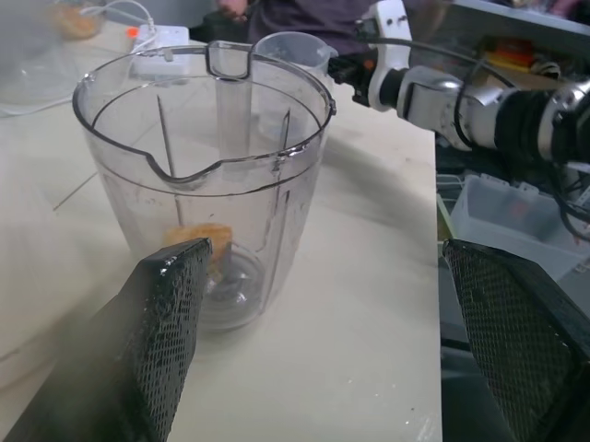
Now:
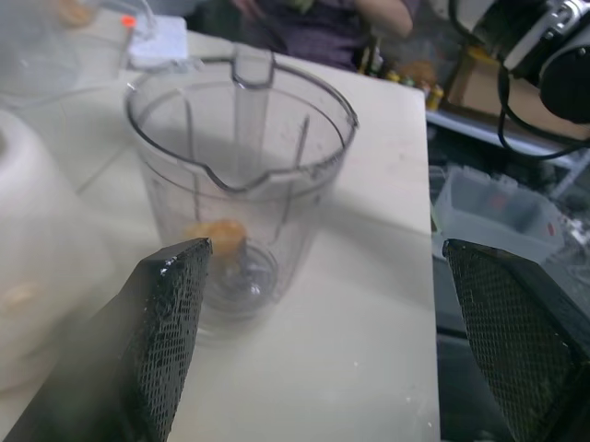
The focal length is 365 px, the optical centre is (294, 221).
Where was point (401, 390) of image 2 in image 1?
[400, 412]
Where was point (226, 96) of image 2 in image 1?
[205, 91]
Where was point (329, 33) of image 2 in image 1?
[337, 40]
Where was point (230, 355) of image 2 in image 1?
[211, 370]
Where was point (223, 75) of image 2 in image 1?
[199, 70]
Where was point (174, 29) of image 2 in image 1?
[176, 37]
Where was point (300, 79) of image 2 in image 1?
[279, 69]
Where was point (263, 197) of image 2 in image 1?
[217, 190]
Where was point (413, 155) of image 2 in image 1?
[420, 158]
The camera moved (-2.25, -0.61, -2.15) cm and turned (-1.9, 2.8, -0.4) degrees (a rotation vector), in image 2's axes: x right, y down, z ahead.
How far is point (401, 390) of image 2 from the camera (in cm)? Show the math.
Same point in image 1: (400, 412)
Lens distortion: small
Corrected for the turn = (400, 412) rotated by (1.9, -2.8, 0.4) degrees = (378, 395)
Parallax in x = 378 - 401 = -23 px
Pixels from centre = 378 - 294 = 84 px
Depth = (focal length * move right - pixels from centre * move ahead) / parallax = (365 * (-2.25) - 84 * (-2.15)) / (-23) = (-821.25 - (-180.6)) / (-23) = -640.65 / (-23) = 27.9 cm
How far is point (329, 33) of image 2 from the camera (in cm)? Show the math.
Same point in image 1: (337, 40)
Lens distortion: small
Corrected for the turn = (337, 40) rotated by (1.9, -2.8, 0.4) degrees = (321, 26)
Parallax in x = 321 - 329 = -8 px, too small to triangulate
Depth by eye: about 96.9 cm
